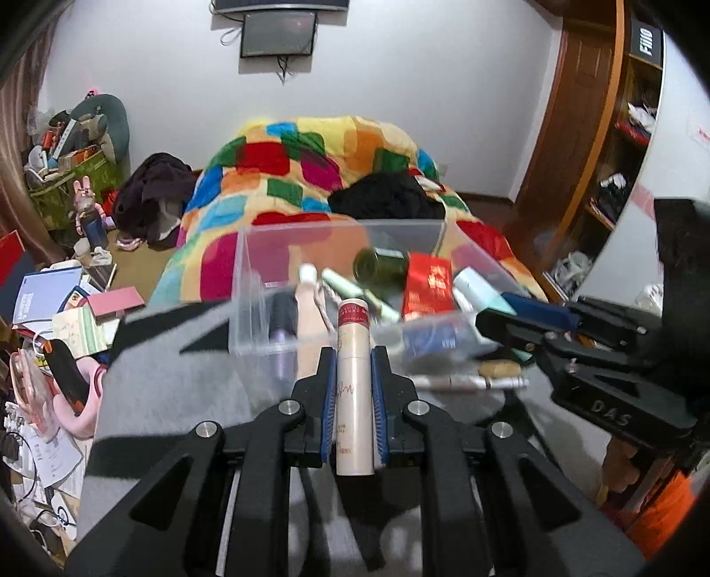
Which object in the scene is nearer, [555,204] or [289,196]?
[289,196]

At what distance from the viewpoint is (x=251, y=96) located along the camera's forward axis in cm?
119.4

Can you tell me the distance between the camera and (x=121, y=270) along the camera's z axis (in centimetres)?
60.5

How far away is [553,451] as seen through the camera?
0.546 ft

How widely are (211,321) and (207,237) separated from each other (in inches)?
11.63

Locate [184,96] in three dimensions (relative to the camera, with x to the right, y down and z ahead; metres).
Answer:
(-0.972, -1.083, 1.035)

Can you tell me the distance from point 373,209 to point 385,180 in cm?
16.2

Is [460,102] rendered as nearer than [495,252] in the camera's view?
No

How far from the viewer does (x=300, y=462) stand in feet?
0.216

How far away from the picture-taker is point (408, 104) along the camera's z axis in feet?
4.786

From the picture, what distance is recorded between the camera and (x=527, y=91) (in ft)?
4.677

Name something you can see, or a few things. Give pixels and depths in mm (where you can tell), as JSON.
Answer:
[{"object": "soft beige squeeze tube", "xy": [309, 311], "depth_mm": 263}, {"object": "clear plastic storage box", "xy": [253, 284]}]

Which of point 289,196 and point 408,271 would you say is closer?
point 408,271

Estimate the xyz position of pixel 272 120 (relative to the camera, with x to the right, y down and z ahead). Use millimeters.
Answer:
(-492, -983, 1343)

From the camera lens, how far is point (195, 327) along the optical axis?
0.236 m

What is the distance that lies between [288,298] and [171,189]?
0.726m

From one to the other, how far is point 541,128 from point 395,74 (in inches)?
52.63

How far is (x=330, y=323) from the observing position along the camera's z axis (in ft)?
0.828
